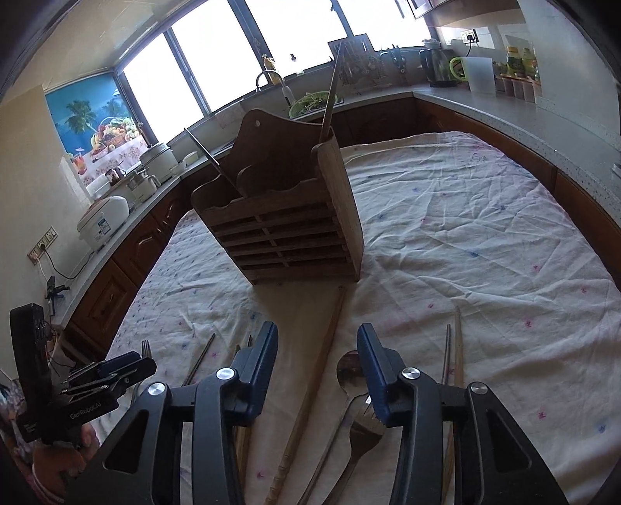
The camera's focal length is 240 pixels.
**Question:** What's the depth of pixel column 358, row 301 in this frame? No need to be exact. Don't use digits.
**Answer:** Twenty-two centimetres

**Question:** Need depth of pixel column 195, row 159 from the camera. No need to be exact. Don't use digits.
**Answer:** One hundred fifty-one centimetres

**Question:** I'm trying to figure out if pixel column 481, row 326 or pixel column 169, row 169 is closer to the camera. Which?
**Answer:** Pixel column 481, row 326

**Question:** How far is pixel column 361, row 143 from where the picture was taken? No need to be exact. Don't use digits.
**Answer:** One hundred nine centimetres

